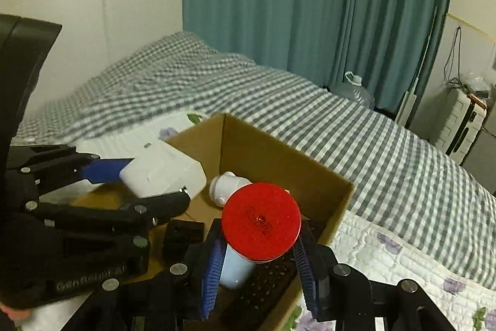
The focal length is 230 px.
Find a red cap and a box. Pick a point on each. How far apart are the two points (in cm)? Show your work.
Red cap: pixel (261, 220), depth ≈ 9.7 cm
Box: pixel (223, 144), depth ≈ 31.4 cm
Gap across the image ≈ 7.2 cm
Depth gap = 31.4 − 9.7 = 21.7 cm
Straight-line distance = √(gap across the image² + depth gap²) = √(7.2² + 21.7²) = 22.9 cm
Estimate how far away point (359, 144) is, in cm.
38.2
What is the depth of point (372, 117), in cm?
45.6
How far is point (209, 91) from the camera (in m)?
0.47
